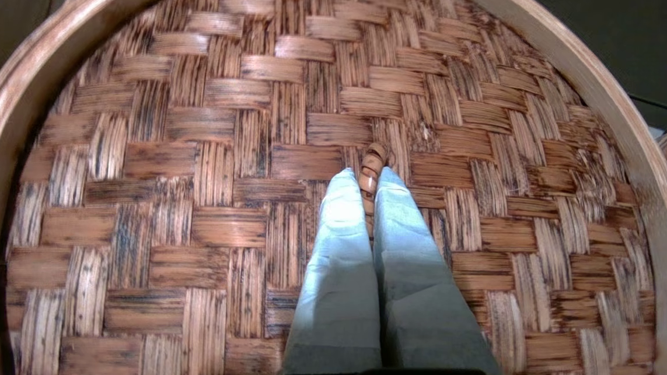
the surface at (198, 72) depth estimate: 151 mm.
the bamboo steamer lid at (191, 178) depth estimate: 134 mm.
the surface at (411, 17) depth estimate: 177 mm.
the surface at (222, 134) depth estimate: 140 mm.
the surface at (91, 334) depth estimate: 118 mm.
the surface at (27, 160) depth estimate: 136 mm.
